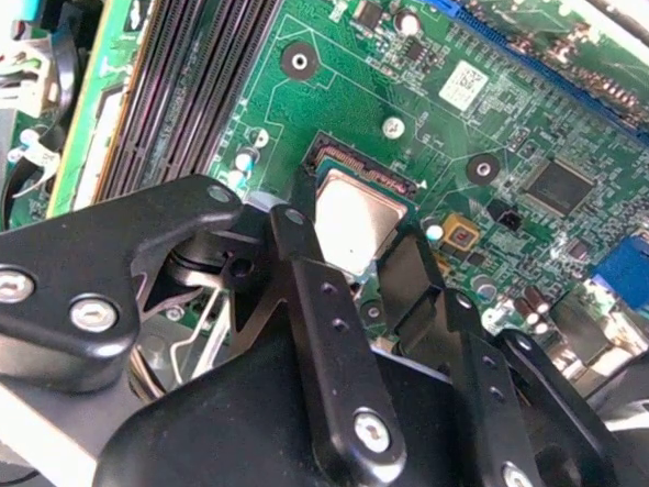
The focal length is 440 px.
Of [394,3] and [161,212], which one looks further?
[394,3]

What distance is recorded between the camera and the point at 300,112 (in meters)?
0.150

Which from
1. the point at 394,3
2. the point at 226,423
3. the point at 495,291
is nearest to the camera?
the point at 226,423

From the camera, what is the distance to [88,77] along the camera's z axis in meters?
0.110

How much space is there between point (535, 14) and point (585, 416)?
0.293 ft

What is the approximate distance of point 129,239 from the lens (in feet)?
0.260

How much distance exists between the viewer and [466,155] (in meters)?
0.157

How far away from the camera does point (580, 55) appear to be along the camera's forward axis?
9.4 cm

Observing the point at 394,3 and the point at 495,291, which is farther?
the point at 495,291

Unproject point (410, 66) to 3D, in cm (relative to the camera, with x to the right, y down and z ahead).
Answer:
(2.8, -5.8, 14.2)

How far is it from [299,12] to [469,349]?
0.110 m

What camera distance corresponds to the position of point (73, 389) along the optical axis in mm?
61

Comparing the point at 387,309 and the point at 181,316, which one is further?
the point at 181,316

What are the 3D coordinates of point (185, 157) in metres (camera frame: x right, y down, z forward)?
(-0.050, -0.031, 0.155)

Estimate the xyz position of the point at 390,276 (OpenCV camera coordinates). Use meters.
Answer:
(0.022, 0.011, 0.148)

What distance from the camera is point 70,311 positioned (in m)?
0.062

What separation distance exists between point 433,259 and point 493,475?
0.078m

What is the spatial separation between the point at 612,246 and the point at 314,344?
15.5 centimetres

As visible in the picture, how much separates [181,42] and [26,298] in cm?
10.4

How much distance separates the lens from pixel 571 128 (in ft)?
0.494

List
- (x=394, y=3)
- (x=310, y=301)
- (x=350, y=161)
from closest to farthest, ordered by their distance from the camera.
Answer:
1. (x=310, y=301)
2. (x=394, y=3)
3. (x=350, y=161)

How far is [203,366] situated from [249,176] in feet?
0.258

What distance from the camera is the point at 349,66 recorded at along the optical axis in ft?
0.467
